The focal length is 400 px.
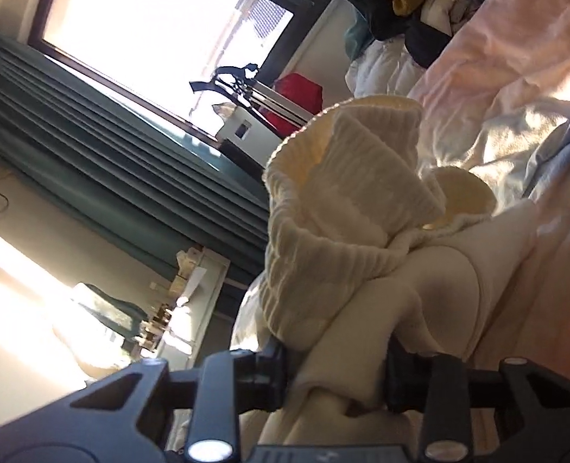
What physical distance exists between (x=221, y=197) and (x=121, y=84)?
818 millimetres

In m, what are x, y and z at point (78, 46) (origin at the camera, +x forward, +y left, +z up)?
(1.845, 1.162, 1.008)

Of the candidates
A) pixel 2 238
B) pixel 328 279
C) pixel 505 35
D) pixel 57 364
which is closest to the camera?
pixel 328 279

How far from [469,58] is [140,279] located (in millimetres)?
2118

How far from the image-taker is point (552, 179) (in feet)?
0.892

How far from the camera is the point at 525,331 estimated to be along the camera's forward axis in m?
0.229

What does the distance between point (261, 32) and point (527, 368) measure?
191.2cm

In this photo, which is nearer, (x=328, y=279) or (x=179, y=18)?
(x=328, y=279)

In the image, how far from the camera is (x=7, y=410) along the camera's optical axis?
1.339 meters

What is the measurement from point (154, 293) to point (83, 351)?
55.1 cm

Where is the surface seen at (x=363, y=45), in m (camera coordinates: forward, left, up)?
(1.314, -0.267, 0.667)

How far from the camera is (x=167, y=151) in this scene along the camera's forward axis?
188.3 centimetres

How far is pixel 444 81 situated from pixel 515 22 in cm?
13.9

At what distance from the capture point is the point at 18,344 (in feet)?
5.132

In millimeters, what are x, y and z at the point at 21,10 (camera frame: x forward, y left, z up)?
(1593, 1465, 1183)

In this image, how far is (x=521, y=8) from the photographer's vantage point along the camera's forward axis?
39.0 centimetres

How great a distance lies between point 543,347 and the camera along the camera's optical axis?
209 millimetres

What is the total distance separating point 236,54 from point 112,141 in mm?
757

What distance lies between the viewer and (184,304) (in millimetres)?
1781

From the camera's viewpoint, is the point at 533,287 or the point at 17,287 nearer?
the point at 533,287

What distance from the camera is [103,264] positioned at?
2.146 m

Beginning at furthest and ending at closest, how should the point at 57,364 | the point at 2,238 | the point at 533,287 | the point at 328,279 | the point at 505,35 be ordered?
the point at 2,238 > the point at 57,364 > the point at 505,35 > the point at 533,287 > the point at 328,279
